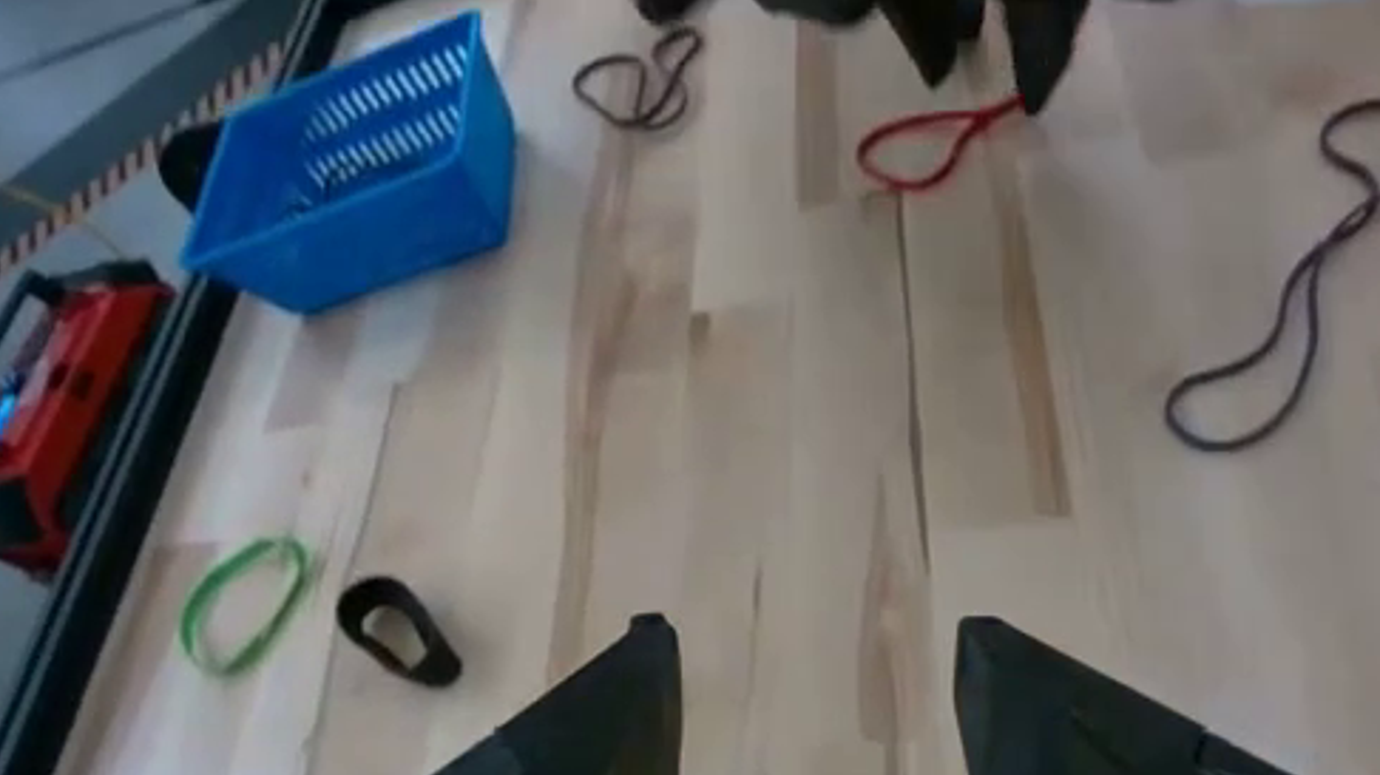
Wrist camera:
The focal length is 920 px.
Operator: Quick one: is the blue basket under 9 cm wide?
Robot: no
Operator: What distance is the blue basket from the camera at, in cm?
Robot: 41.4 cm, roughly.
